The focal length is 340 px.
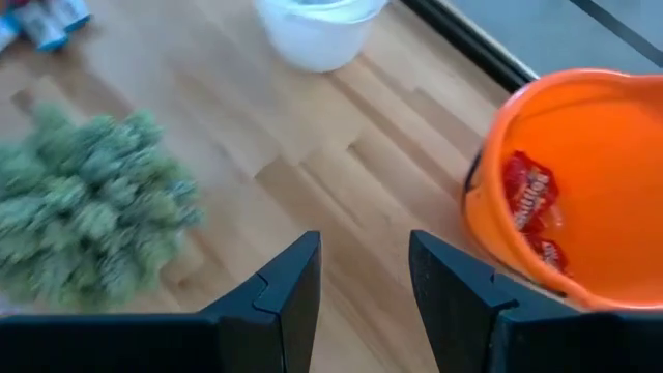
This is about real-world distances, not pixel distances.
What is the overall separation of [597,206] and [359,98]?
253mm

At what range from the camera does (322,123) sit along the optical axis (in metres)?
0.367

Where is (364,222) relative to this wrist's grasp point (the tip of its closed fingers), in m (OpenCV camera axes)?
(0.015, 0.018, 0.232)

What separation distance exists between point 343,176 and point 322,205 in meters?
0.038

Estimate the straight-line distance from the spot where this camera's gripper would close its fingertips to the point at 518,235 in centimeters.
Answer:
14.1

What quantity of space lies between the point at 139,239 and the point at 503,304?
237 mm

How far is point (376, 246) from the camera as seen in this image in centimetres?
33.5

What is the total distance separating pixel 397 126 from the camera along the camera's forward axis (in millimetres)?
369

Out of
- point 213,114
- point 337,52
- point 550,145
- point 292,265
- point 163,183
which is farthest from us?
point 213,114

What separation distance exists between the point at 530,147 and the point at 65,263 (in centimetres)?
38.3

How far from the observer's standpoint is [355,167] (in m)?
0.355

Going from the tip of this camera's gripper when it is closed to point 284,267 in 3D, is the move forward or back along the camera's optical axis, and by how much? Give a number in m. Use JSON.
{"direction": "back", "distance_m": 0.033}

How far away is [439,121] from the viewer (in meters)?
0.372

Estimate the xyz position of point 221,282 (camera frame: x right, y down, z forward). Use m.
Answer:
(-0.113, 0.092, 0.321)

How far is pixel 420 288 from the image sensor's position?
0.309 ft

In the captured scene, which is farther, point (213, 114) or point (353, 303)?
point (213, 114)

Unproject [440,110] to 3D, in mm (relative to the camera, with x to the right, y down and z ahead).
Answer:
(114, -86, 376)

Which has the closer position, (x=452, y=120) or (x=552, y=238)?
(x=552, y=238)

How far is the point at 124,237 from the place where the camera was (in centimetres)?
22.5

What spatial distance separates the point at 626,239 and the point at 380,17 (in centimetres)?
33.7

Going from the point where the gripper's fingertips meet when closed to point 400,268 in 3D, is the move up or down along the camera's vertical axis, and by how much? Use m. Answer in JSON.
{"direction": "down", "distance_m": 0.063}

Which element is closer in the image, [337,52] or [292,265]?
[292,265]

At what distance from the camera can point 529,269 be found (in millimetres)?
203

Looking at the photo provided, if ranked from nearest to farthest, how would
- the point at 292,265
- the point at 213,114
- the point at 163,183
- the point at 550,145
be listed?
the point at 292,265, the point at 163,183, the point at 550,145, the point at 213,114

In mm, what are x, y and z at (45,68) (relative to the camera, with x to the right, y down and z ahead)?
(-329, -132, 371)

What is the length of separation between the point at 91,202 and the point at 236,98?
0.198 meters

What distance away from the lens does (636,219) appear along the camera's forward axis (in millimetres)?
268
